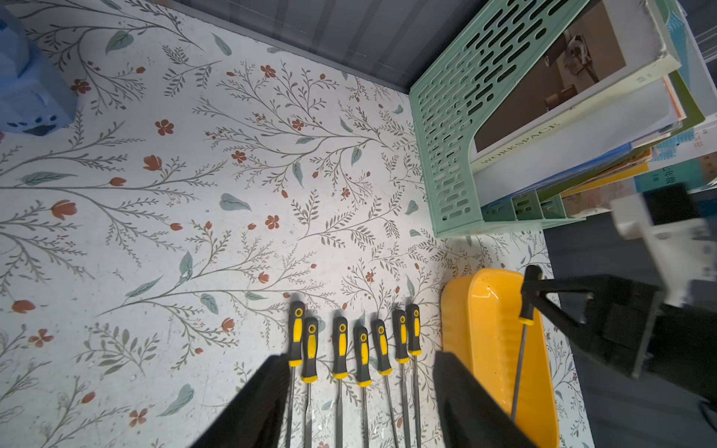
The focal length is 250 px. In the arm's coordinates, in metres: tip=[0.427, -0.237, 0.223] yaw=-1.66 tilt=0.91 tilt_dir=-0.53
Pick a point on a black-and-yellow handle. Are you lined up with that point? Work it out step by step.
Black-and-yellow handle: pixel (340, 338)
Going straight down, the gripper lands at: (265, 332)
Error right in the image ≈ 0.080 m
Error up in the image ≈ -0.008 m
Image right, in the arm's axes = (cos(yaw), sin(yaw)) = (cos(-1.66), sin(-1.66)) = (-0.089, -0.996)
Image up, in the arm's axes = (-sin(yaw), cos(yaw)) = (0.996, -0.089)
Move = error right × image right + error up × image up = 0.080 × (-0.089, -0.996) + (-0.008) × (0.996, -0.089) = (-0.015, -0.079) m
Target = tip + move = (0.427, -0.237) + (-0.015, -0.079) = (0.412, -0.316) m
Length of the move = √((-0.015)² + (-0.079)²) = 0.080 m
Lined up (within 0.02 m)? 0.080 ≥ 0.02, so no
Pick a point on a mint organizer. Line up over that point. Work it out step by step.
Mint organizer: pixel (461, 89)
Going straight down, the gripper lands at: (265, 332)
Error right in the image ≈ 0.214 m
Error up in the image ≈ 0.298 m
Image right, in the arm's axes = (cos(yaw), sin(yaw)) = (cos(-1.66), sin(-1.66)) = (-0.089, -0.996)
Image up, in the arm's axes = (-sin(yaw), cos(yaw)) = (0.996, -0.089)
Move = error right × image right + error up × image up = 0.214 × (-0.089, -0.996) + 0.298 × (0.996, -0.089) = (0.278, -0.240) m
Target = tip + move = (0.427, -0.237) + (0.278, -0.240) = (0.705, -0.477) m
Length of the move = √(0.278² + (-0.240)²) = 0.367 m
Lined up before moving (within 0.02 m)? 0.367 ≥ 0.02, so no
